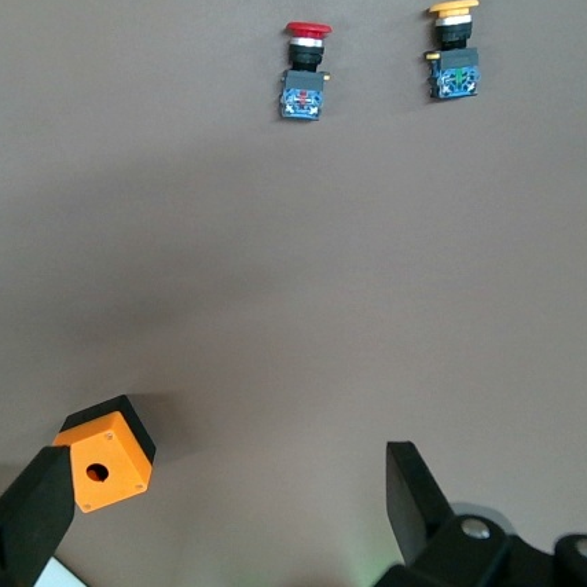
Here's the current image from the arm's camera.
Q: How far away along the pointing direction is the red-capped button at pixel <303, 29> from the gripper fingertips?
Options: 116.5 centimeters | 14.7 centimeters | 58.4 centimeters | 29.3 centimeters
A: 29.3 centimeters
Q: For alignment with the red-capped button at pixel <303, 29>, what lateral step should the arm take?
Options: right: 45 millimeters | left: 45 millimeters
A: right: 45 millimeters
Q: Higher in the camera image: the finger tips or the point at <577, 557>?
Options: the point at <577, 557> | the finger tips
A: the finger tips
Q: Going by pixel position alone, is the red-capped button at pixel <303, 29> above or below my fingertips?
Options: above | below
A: above
